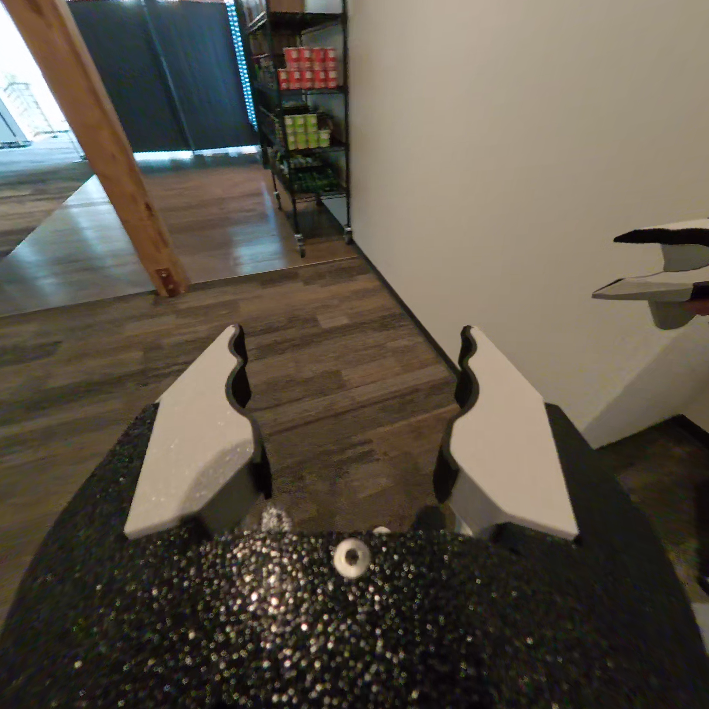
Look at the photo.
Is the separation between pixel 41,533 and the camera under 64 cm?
no
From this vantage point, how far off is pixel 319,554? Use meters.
about 0.051 m
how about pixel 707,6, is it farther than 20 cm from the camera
yes
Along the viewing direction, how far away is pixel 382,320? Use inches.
about 73.6 in
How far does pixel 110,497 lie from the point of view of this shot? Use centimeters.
about 6.3 cm
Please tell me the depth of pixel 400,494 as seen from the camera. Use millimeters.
about 1122 mm
